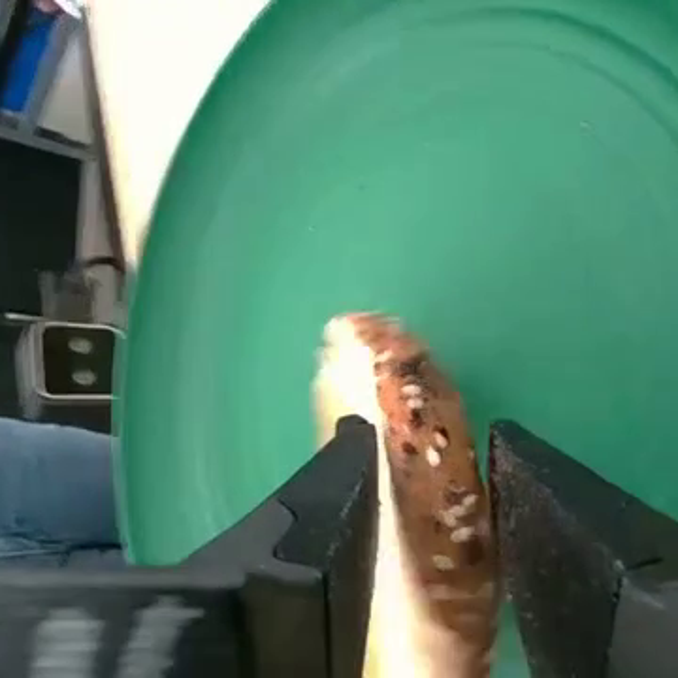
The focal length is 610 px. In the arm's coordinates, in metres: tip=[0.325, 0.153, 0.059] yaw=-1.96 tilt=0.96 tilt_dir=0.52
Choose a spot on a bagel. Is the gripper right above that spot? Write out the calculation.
Bagel: at (417, 473)
Where the gripper would land: (593, 447)
Gap right in the picture ≈ 0.007 m, after correcting for the viewing angle (in raw pixels, the point is left of the landing spot)
Gap up in the picture ≈ -0.004 m
Picture right, in the arm's axes = (cos(yaw), sin(yaw)) = (cos(-1.96), sin(-1.96)) = (-0.379, -0.925)
Picture up, in the arm's axes = (-sin(yaw), cos(yaw)) = (0.925, -0.379)
Move = gap right × picture right + gap up × picture up = 0.007 × (-0.379, -0.925) + (-0.004) × (0.925, -0.379) = (-0.006, -0.005) m
Target = tip + move = (0.325, 0.153) + (-0.006, -0.005) = (0.319, 0.148) m
Distance to move = √((-0.006)² + (-0.005)²) = 0.008 m
Lined up (within 0.02 m)? 0.008 < 0.02, so yes
